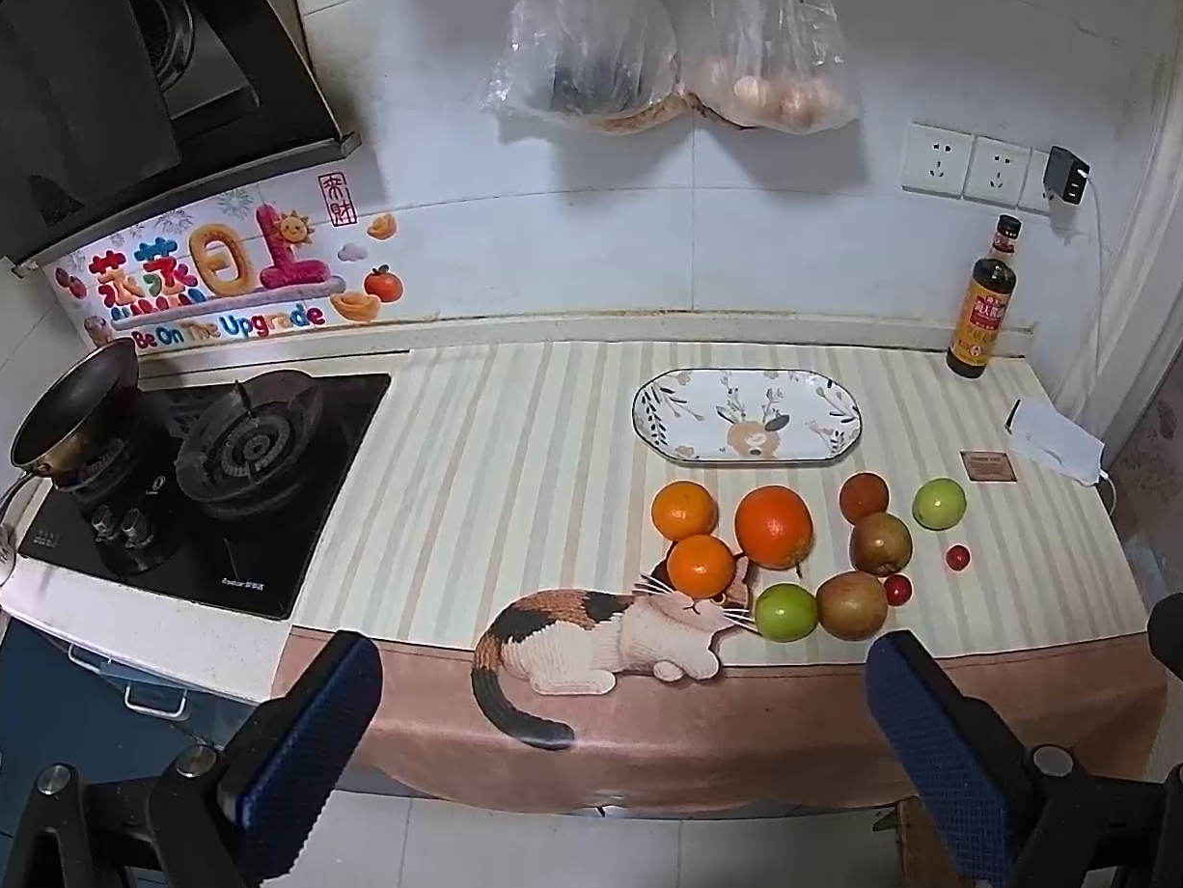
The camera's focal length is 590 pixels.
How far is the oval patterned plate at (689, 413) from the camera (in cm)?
72.2
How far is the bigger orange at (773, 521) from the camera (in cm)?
57.6
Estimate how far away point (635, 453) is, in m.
0.69
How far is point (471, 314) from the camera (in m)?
0.83
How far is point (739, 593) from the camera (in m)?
0.56
